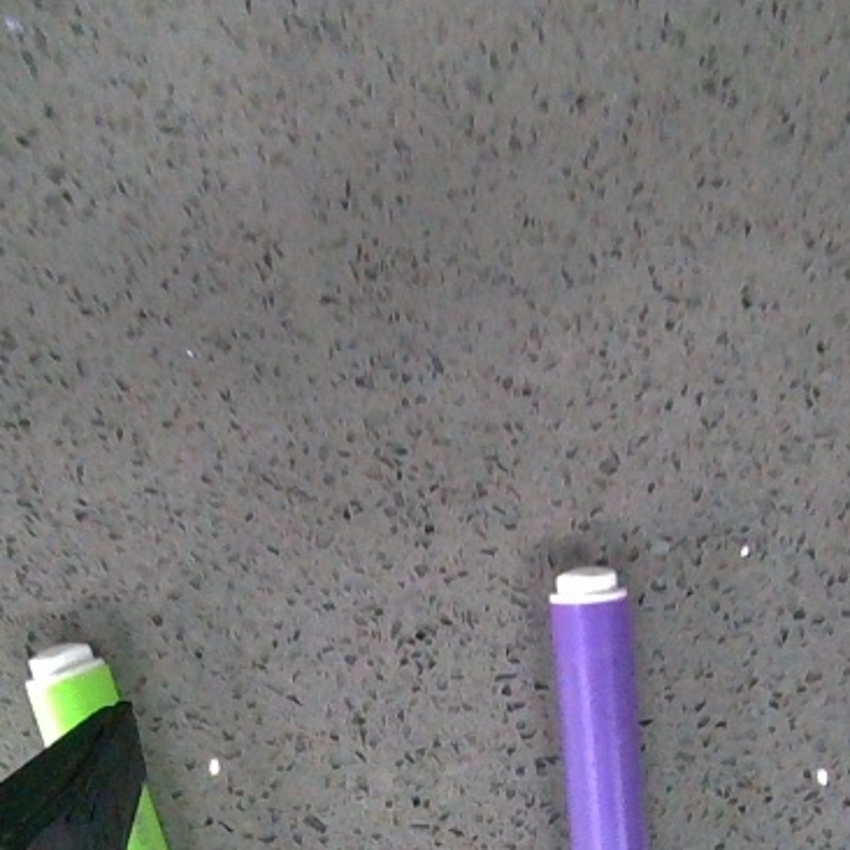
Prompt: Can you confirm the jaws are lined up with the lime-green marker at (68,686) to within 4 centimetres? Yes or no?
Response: No

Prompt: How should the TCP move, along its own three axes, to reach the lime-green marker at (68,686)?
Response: Left: 7.4 centimetres, then down: 3.8 centimetres, then forward: 5.8 centimetres

